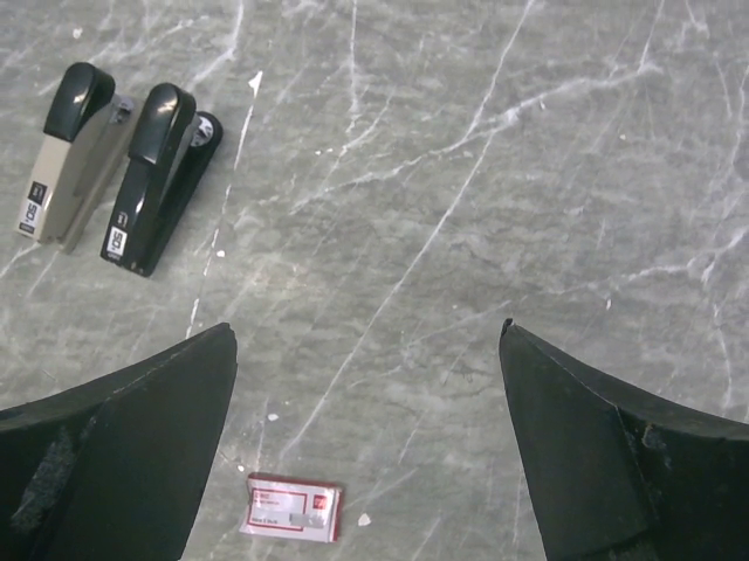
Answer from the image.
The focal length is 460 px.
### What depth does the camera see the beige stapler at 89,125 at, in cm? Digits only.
36.2

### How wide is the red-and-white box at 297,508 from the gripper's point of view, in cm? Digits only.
4.2

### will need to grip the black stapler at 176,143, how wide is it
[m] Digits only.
0.056

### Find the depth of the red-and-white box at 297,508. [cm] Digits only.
34.4

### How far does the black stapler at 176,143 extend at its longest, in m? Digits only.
0.142

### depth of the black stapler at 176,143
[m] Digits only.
0.355

